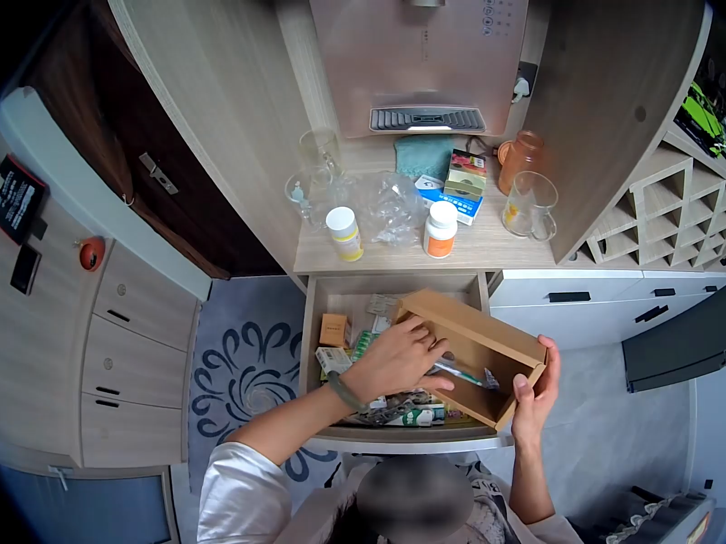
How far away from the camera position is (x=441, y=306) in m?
0.358

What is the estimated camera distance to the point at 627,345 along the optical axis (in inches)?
44.39

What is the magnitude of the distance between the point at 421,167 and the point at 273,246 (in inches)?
13.82

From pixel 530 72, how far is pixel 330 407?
0.694 meters

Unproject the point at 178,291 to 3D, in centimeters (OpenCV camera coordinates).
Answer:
(-116.0, 10.4, 147.3)

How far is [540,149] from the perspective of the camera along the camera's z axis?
407 mm

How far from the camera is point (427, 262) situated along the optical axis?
0.483 meters

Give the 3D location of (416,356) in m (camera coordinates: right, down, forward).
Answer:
(0.067, 0.106, 0.338)

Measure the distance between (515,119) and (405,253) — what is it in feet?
1.412

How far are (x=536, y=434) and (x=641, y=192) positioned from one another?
37.6cm

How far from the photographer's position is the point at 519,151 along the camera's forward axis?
0.438m

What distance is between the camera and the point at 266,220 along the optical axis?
0.415 metres

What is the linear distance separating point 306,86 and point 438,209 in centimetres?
40.7

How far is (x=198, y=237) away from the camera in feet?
4.377

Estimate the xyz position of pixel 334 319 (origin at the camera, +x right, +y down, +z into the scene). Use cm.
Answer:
(-5.8, 9.3, 54.8)

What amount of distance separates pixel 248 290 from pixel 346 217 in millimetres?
1546

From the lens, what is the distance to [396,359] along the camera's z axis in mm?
327

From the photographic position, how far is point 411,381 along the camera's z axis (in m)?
0.332
